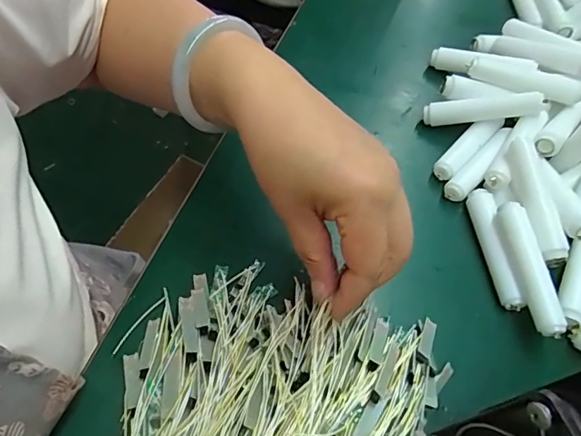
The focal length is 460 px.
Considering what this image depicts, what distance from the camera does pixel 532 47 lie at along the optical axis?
0.421 m

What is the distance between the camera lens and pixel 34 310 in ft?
0.703

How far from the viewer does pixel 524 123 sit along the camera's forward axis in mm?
380

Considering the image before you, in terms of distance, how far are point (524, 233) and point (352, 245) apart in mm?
157

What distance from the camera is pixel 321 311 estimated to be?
25.9 cm

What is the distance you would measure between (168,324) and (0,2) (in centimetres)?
19.2

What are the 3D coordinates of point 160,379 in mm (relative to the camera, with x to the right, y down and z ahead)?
(-72, 90, 257)

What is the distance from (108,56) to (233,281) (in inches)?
7.13

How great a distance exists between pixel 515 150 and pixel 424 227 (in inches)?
3.47

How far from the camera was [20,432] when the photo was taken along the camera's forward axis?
0.678 ft

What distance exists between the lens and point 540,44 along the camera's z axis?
16.37 inches

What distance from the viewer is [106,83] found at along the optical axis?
1.121 ft

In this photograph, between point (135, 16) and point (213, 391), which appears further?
point (135, 16)

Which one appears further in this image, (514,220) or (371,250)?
(514,220)

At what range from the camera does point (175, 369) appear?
26.0 centimetres

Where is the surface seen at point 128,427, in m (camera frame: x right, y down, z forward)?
(-0.088, 0.114, 0.251)

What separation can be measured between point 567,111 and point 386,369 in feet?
0.929

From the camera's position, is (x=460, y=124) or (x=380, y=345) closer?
(x=380, y=345)

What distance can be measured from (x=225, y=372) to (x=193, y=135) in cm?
119.0

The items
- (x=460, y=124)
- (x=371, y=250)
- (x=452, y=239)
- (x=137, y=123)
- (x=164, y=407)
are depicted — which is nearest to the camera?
(x=371, y=250)

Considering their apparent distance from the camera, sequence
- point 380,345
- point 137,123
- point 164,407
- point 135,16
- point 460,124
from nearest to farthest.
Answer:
point 164,407, point 380,345, point 135,16, point 460,124, point 137,123

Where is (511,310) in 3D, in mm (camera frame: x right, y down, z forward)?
(151, 63, 315)

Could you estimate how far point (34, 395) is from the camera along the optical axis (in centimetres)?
20.8
